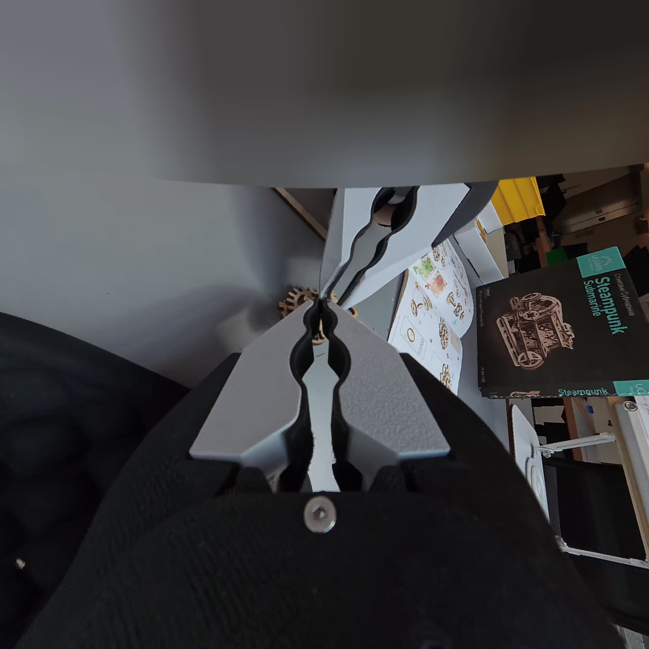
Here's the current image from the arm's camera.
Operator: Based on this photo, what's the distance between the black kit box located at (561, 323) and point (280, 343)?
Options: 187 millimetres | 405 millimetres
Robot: 405 millimetres
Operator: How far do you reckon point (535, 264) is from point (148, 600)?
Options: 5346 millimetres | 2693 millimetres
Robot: 2693 millimetres
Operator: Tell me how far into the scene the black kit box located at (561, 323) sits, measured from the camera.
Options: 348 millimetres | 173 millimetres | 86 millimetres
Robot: 348 millimetres
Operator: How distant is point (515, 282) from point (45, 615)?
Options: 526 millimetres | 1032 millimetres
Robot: 526 millimetres
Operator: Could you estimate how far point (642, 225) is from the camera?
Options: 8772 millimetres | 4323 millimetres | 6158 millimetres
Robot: 4323 millimetres
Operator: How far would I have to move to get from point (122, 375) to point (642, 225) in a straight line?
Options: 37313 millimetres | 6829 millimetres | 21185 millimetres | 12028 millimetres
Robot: 6829 millimetres
